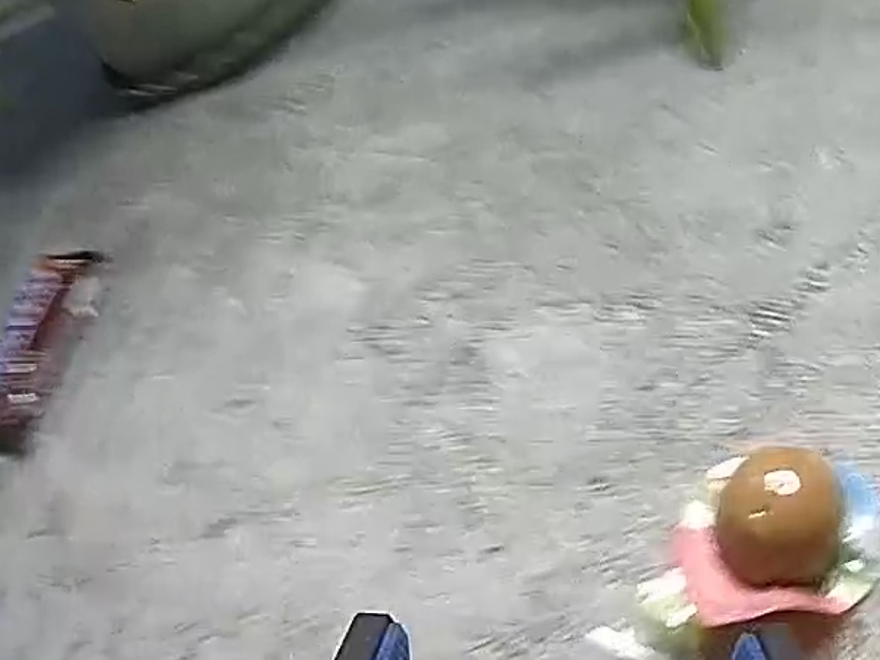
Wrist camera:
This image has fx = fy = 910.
Q: Splitting the photo down the middle, which half would be safe to throw away if the brown ball sweet is needed, left or right?
A: left
Q: Would shoving the brown ball sweet leftward bring it closer to the middle of the picture?
A: yes
